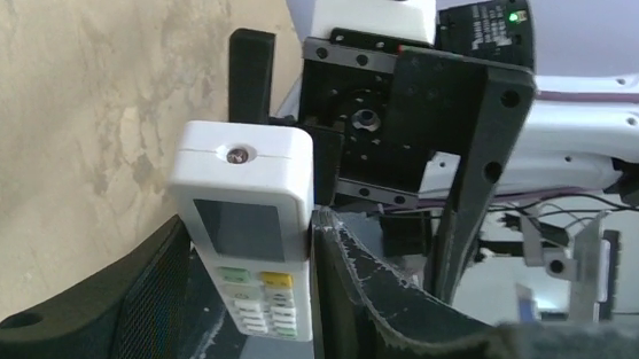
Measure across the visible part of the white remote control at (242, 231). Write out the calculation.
Physical size: about 3.2 cm
Edge pixels: (188, 231), (308, 232)
Apparent size = sqrt((308 - 188)^2 + (232 - 231)^2) = 120 px
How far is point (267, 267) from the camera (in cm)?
14.5
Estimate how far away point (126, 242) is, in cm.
35.6
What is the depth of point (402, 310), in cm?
7.7
